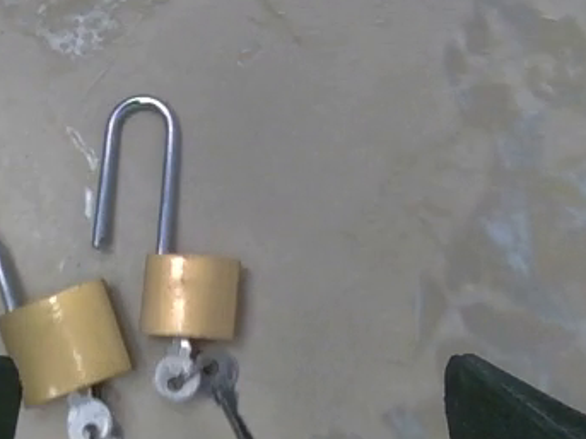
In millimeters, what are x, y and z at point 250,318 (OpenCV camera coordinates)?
(-14, 33, 241)

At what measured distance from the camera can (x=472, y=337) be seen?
0.797 feet

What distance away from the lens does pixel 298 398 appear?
23.7 cm

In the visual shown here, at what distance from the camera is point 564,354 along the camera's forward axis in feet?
0.80

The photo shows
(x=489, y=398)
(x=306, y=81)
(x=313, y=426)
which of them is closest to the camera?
(x=489, y=398)

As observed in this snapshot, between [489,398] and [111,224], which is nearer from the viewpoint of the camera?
[489,398]

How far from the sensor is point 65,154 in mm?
248

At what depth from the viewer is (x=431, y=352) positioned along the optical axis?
9.51 inches

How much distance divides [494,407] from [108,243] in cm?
15.6

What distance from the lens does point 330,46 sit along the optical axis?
25.8cm

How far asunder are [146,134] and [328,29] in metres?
0.07

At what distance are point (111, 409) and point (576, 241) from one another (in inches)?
6.36

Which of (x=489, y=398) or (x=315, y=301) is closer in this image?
(x=489, y=398)

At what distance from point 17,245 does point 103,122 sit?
0.05 meters

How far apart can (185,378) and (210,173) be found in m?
0.07

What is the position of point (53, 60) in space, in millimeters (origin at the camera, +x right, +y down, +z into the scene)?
(-82, -54, 253)

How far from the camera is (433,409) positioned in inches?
9.38

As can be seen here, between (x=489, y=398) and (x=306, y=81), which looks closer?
(x=489, y=398)

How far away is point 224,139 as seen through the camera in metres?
0.25

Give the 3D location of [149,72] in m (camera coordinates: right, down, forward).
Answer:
(-0.049, -0.049, 0.254)

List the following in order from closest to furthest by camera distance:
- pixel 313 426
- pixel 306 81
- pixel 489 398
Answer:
1. pixel 489 398
2. pixel 313 426
3. pixel 306 81

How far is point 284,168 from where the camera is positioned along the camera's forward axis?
9.85 inches

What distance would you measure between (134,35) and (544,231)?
0.498 feet
